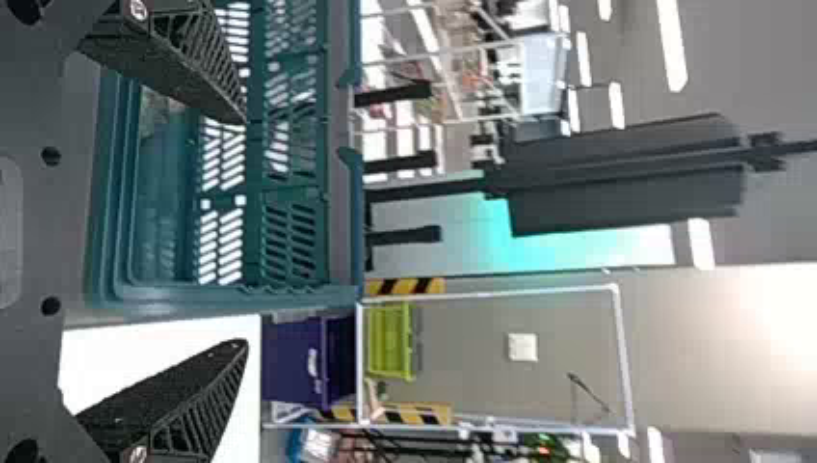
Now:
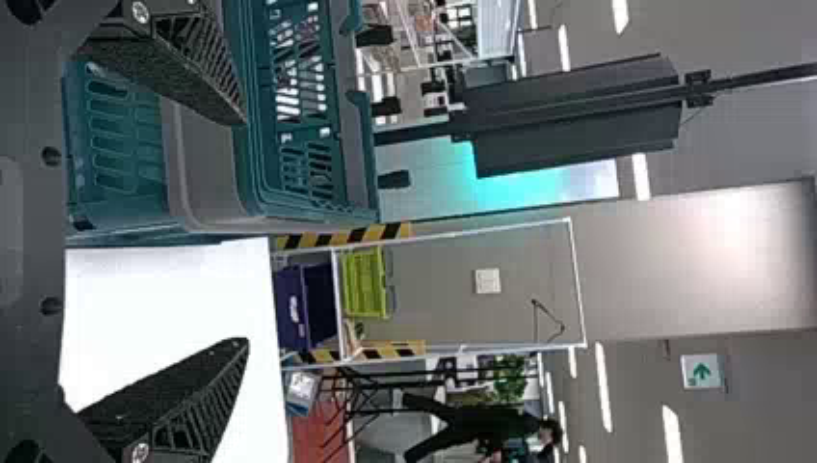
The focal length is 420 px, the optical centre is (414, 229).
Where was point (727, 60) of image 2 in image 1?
[800, 121]
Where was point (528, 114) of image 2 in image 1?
[568, 174]
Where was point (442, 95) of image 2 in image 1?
[490, 148]
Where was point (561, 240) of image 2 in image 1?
[606, 309]
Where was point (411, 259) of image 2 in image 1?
[441, 318]
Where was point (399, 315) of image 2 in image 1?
[425, 378]
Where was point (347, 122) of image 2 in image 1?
[336, 182]
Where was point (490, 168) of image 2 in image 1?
[520, 229]
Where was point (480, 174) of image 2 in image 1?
[515, 233]
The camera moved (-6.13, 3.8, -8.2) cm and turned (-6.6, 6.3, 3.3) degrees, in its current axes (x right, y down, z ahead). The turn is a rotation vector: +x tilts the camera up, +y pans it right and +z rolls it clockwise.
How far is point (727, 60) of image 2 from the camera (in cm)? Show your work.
Same point in image 1: (800, 121)
Lens distortion: small
Without the rotation = (800, 121) rotated by (6.6, -6.3, -3.3) degrees = (727, 60)
Parallax in x = 727 − 727 = 0 px, too small to triangulate
Estimated depth ≈ 255.6 cm
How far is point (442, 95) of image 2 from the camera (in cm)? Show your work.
Same point in image 1: (490, 148)
Lens distortion: small
Without the rotation = (490, 148) rotated by (6.6, -6.3, -3.3) degrees = (438, 95)
Parallax in x = 438 − 442 = -4 px, too small to triangulate
Estimated depth ≈ 876.4 cm
